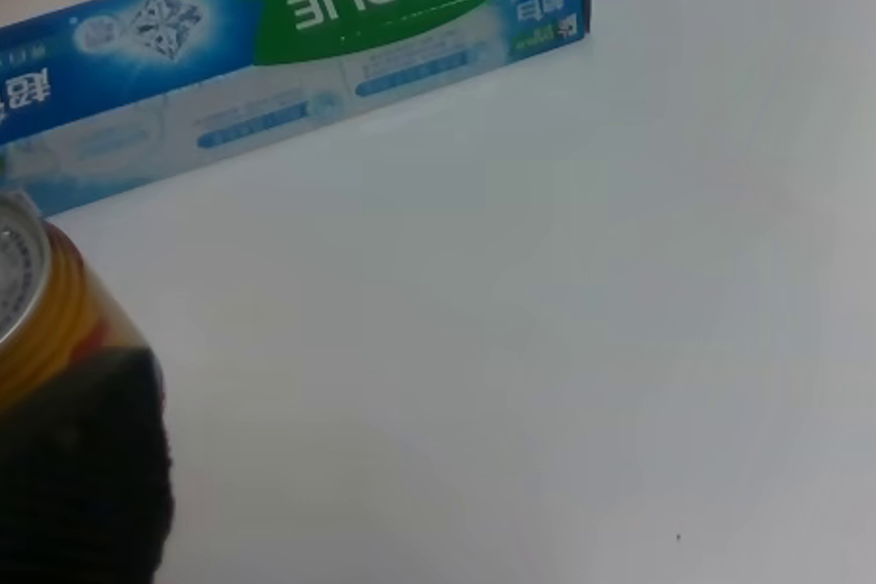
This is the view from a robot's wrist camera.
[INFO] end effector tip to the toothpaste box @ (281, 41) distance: 34 centimeters
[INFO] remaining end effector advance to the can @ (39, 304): 18 centimeters
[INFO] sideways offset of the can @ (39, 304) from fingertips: left: 15 centimeters
